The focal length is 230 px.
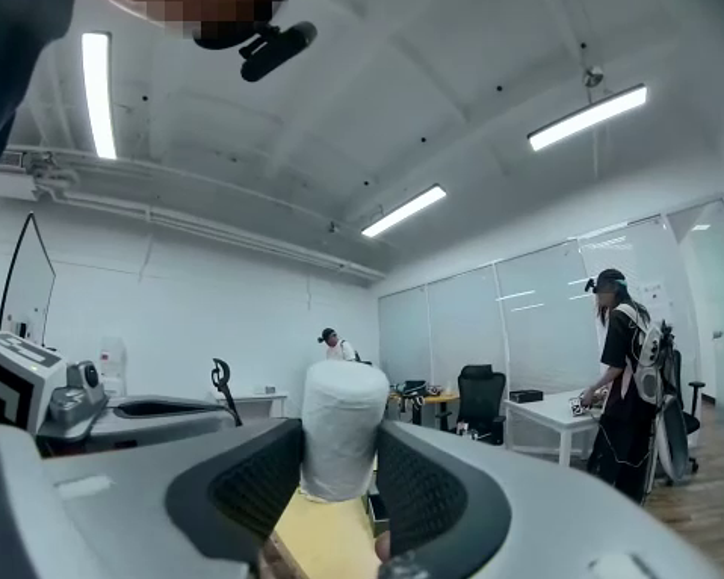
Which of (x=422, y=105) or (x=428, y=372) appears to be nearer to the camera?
(x=422, y=105)

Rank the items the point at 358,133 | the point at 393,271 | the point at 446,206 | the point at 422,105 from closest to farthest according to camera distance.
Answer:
the point at 422,105, the point at 358,133, the point at 446,206, the point at 393,271

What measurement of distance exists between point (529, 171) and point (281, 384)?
171.64 inches

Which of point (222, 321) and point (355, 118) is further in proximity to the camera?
point (222, 321)

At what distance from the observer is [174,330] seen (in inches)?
85.91

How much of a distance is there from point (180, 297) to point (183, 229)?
835mm

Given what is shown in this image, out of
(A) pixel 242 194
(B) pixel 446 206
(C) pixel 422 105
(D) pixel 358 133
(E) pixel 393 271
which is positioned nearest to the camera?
(C) pixel 422 105

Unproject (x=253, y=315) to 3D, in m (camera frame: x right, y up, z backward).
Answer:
(-1.477, -0.335, -2.883)

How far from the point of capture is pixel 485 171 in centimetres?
271.7

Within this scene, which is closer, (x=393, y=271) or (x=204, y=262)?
(x=204, y=262)

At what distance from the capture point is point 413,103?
2040 mm

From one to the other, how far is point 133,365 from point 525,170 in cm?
528.1

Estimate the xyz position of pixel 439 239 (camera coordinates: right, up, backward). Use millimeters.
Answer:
(1181, 771, -3433)

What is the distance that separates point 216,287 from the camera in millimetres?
2656

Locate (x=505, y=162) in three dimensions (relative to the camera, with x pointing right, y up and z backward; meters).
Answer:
(1.843, 1.644, -2.532)

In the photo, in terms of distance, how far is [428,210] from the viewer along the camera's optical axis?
3.61 m

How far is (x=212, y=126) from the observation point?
201.3 centimetres

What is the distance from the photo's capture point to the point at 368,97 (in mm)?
1980

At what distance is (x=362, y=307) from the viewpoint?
13.680 ft

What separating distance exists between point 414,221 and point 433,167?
4.137 ft

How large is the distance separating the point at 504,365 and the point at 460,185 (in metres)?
2.44

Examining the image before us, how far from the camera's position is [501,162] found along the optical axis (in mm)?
2548

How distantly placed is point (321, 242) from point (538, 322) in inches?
128.75
